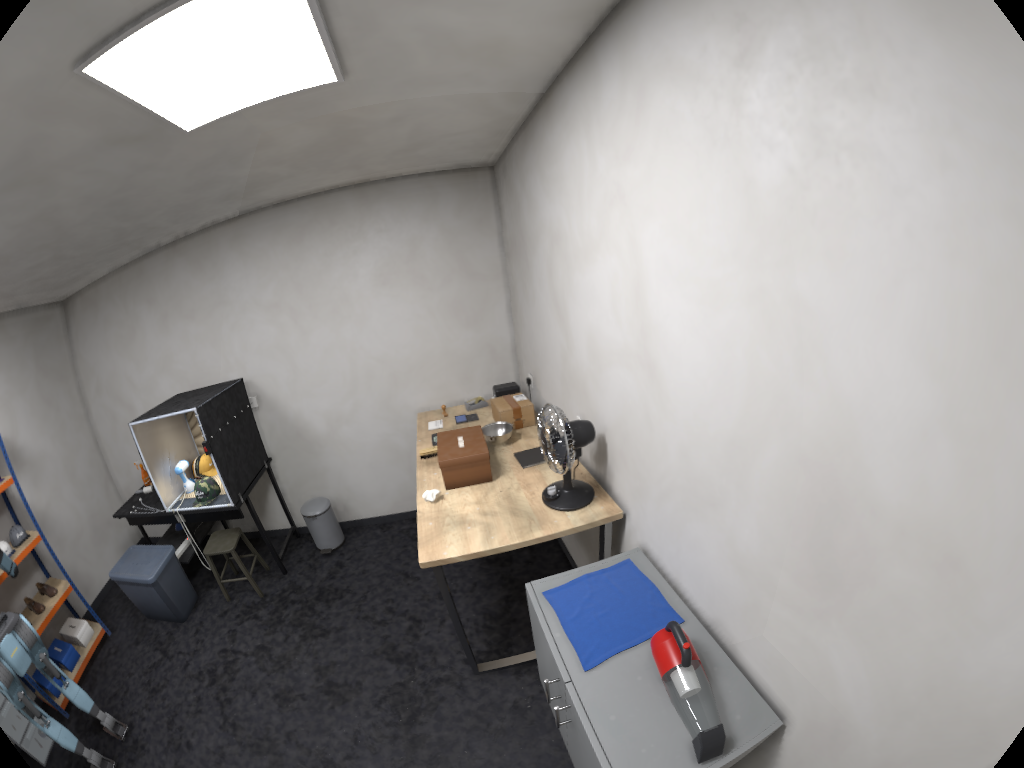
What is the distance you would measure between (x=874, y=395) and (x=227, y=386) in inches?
111.28

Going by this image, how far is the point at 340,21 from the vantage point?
0.537 metres

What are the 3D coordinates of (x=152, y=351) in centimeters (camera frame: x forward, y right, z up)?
(190.5, -278.1, 25.1)

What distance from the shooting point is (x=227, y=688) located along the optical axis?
3.656 feet

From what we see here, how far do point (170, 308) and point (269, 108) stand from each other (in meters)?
2.023

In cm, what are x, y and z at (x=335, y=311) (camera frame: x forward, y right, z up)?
(223.9, -116.9, 48.0)

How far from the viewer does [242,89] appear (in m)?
0.635

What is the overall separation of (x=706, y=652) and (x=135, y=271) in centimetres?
389.1

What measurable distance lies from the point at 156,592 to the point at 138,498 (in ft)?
2.704

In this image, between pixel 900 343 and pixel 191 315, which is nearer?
pixel 900 343

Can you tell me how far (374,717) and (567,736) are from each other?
3.114 ft

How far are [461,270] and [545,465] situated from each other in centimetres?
141.2

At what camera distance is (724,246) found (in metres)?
0.607

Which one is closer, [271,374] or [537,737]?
[537,737]

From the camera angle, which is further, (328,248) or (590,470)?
(328,248)

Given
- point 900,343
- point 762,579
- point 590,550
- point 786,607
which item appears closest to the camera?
point 900,343

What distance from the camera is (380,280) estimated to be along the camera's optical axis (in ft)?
7.412

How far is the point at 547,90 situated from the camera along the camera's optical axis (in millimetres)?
1151

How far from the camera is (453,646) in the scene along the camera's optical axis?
5.247 feet

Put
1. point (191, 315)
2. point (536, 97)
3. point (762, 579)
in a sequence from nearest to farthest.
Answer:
1. point (762, 579)
2. point (536, 97)
3. point (191, 315)

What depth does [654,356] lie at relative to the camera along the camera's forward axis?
3.109ft

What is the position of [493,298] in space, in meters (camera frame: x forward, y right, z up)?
(2.468, -0.125, 0.579)

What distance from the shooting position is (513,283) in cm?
232.5
